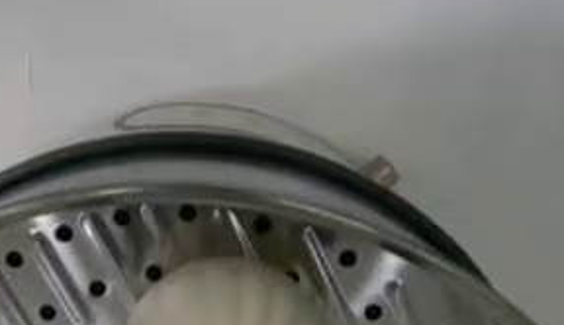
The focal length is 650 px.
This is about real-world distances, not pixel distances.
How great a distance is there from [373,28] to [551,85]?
0.364 feet

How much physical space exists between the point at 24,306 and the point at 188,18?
0.636ft

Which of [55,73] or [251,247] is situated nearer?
[251,247]

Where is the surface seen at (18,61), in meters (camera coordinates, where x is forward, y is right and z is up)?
(0.359, -0.150, 0.058)

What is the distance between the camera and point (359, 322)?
0.255 m

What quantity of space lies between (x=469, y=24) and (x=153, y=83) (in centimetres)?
18.2

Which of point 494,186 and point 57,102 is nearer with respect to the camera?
point 57,102

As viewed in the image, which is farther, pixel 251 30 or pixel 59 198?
pixel 251 30

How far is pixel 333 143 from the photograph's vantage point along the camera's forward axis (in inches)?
15.45

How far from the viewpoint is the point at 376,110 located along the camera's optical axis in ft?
1.288

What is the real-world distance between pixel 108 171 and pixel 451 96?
0.268 metres

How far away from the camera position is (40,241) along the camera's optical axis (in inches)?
9.21

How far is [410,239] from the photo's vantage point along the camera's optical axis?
0.566 feet

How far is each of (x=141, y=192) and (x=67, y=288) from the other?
0.071 m

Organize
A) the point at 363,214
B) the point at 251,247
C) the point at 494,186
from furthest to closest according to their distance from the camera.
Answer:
the point at 494,186 > the point at 251,247 > the point at 363,214

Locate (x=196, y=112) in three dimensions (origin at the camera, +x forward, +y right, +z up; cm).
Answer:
(37.7, -5.0, 2.9)

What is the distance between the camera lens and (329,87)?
388 millimetres

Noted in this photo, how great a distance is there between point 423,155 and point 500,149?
46 millimetres

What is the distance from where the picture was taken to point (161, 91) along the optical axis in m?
0.374

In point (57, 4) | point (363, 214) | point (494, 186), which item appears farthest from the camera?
point (494, 186)

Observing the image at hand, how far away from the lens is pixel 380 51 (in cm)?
38.8

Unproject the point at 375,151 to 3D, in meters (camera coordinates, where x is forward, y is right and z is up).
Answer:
(0.397, 0.053, 0.006)

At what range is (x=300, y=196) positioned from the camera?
17.1cm
